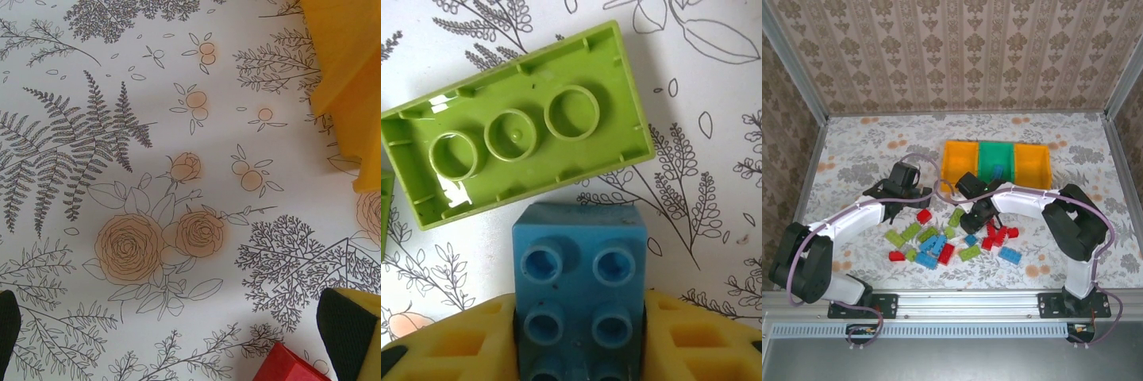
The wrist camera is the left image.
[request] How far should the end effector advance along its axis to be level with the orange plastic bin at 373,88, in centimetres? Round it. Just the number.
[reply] 7
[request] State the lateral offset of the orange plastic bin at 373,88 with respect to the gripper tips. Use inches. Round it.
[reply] right 3
